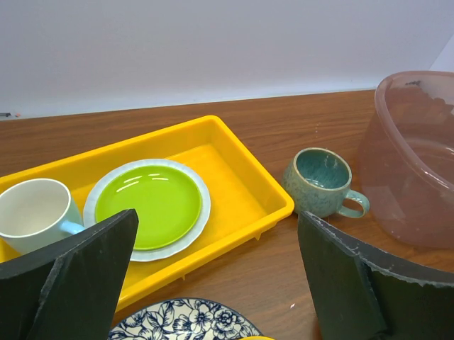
**Of the two sideways gaps around the grey-green mug, is the gap to the left border the smaller one?
(A) yes
(B) no**
B

**Scanning the image from left to right, would you reach the grey-green mug after or before the gripper?
(A) after
(B) before**
A

**Would a small rightward step of the gripper, as seen by the wrist camera, shrink its side-to-side gap to the white cup?
(A) no
(B) yes**
A

